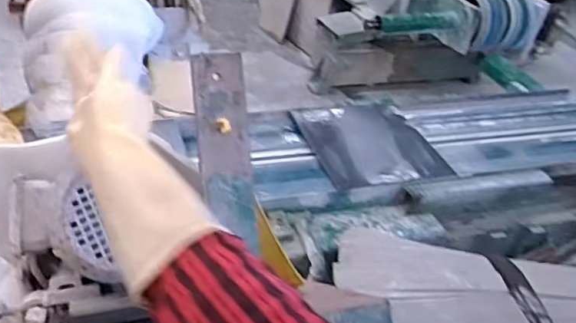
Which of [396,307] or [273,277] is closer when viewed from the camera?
[273,277]

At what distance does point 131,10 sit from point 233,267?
3.009 ft

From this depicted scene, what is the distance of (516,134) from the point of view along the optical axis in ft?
4.958

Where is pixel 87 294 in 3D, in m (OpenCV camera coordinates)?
(-0.225, 0.150, 0.580)

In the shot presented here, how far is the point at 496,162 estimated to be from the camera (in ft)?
4.335

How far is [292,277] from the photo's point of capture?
2.311 ft

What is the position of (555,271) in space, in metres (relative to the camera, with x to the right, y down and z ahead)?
(0.471, 0.195, 1.024)

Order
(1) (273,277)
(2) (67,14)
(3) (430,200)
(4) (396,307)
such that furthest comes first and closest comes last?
1. (3) (430,200)
2. (2) (67,14)
3. (4) (396,307)
4. (1) (273,277)

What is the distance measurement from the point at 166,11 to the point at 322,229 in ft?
2.275

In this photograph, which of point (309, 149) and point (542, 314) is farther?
point (309, 149)

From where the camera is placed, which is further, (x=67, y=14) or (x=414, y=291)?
(x=67, y=14)

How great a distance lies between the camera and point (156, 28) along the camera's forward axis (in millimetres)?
1212

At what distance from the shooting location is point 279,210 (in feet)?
3.561

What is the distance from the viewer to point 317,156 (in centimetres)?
121.8

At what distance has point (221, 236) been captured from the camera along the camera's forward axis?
0.374m

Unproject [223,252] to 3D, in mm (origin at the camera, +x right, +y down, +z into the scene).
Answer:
(-45, 61, 358)

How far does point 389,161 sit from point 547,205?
0.441 meters

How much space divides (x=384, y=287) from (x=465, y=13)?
2.091 meters

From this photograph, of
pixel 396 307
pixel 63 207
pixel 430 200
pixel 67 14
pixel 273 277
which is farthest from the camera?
pixel 430 200

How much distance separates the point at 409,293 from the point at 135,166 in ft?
2.183

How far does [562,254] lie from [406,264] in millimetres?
658

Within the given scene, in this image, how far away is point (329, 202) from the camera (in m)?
1.119

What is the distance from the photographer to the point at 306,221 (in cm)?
109.0
